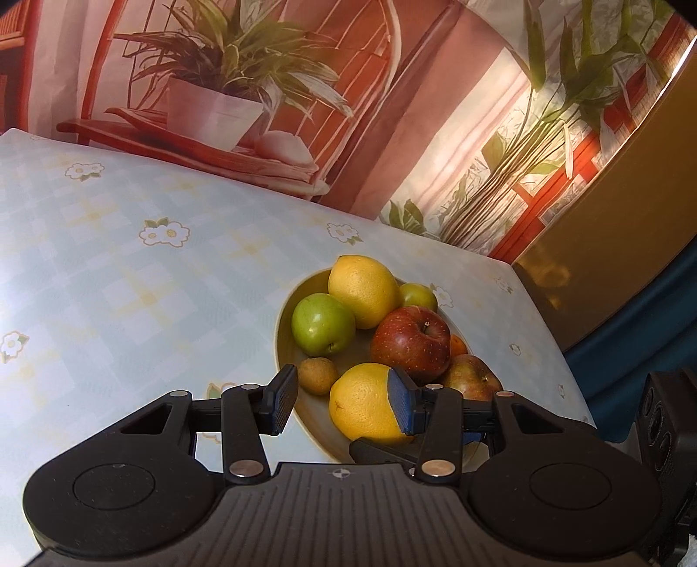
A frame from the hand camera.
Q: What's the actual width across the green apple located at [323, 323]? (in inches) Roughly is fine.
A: 2 in
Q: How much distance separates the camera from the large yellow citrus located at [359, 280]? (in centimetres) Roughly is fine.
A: 25 cm
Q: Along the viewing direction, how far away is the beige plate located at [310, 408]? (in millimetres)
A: 209 mm
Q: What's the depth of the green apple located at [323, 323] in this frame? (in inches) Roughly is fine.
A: 8 in
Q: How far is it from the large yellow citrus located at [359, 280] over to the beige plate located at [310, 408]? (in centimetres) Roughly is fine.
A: 10 cm
